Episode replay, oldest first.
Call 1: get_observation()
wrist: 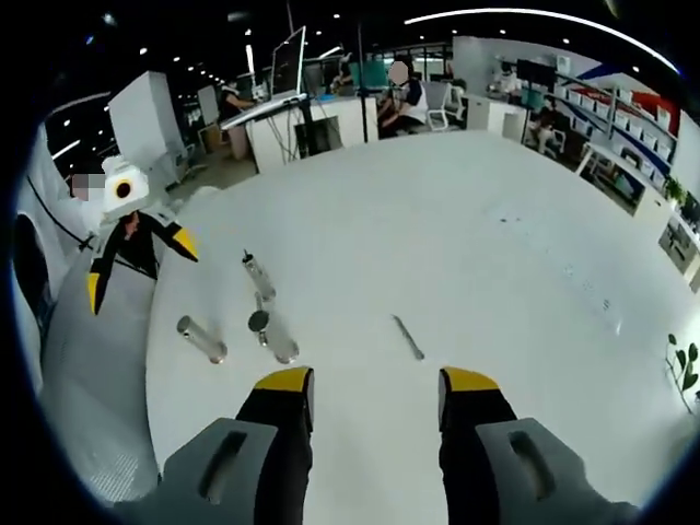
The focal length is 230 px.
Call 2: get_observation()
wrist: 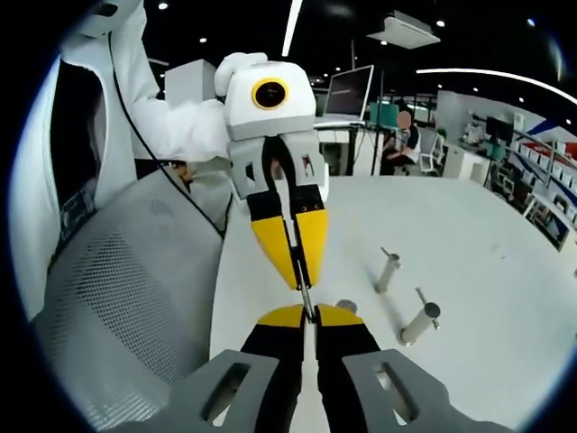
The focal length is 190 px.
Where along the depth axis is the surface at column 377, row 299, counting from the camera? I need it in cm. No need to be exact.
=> approx. 22 centimeters
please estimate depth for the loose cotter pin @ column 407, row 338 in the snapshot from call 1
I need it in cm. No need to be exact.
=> approx. 21 centimeters
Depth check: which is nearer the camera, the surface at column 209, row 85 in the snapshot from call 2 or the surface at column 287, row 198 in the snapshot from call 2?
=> the surface at column 287, row 198 in the snapshot from call 2
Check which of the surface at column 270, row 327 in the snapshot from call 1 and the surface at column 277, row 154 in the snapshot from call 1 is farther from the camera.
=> the surface at column 277, row 154 in the snapshot from call 1
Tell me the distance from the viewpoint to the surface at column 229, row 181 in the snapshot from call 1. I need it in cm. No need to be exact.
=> approx. 246 centimeters
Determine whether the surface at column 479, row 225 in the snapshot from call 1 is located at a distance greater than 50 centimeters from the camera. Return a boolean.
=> false
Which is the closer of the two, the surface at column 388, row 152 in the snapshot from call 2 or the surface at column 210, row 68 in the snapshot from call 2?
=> the surface at column 388, row 152 in the snapshot from call 2
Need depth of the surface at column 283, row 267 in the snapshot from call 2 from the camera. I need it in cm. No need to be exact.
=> approx. 11 centimeters
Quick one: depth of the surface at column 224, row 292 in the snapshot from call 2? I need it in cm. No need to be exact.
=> approx. 23 centimeters
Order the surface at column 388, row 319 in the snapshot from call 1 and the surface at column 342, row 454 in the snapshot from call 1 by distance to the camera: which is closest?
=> the surface at column 342, row 454 in the snapshot from call 1
